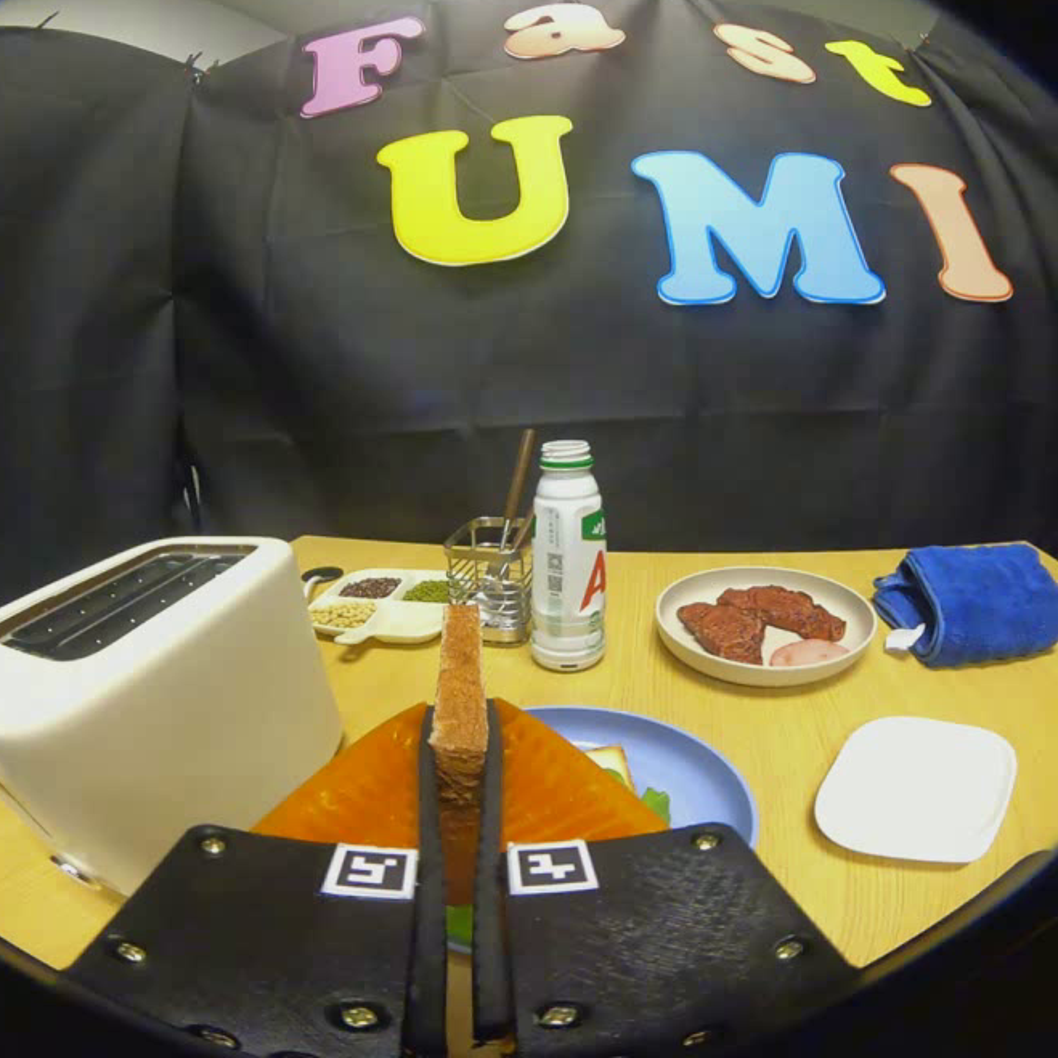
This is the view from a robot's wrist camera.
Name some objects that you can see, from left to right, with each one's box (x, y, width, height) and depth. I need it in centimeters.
white divided tray: [308, 568, 138, 77], 51.5 cm
yellow letter U: [377, 116, 196, 151], 74.6 cm
metal mesh basket: [443, 517, 88, 128], 49.0 cm
blue plate: [525, 706, 234, 142], 23.5 cm
white bottle: [530, 440, 77, 231], 41.4 cm
blue letter M: [631, 151, 254, 154], 54.7 cm
white bowl: [655, 567, 222, 120], 37.6 cm
cooked meat patty: [678, 602, 86, 63], 41.0 cm
cooked meat patty: [718, 586, 128, 56], 42.9 cm

